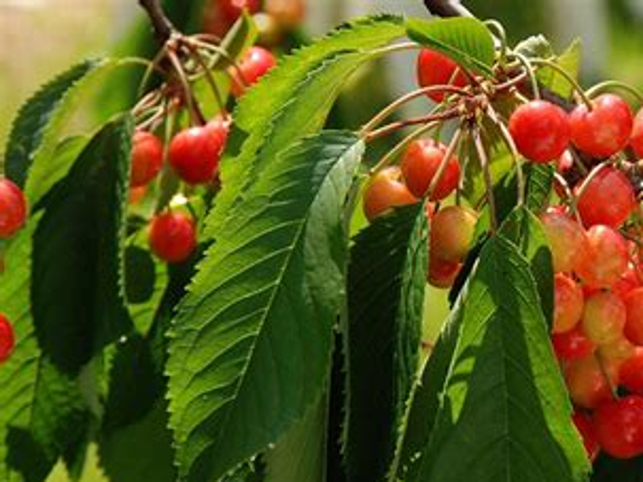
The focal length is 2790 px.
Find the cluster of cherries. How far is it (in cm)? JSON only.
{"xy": [187, 162], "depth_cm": 105.3}
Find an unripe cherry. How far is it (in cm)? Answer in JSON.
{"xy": [540, 130], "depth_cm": 90.0}
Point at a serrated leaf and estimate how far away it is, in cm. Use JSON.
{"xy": [92, 257], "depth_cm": 104.8}
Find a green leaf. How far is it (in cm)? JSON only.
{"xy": [383, 340], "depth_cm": 90.8}
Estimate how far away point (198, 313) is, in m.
0.874
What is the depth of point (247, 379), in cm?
86.1
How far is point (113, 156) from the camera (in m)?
1.055
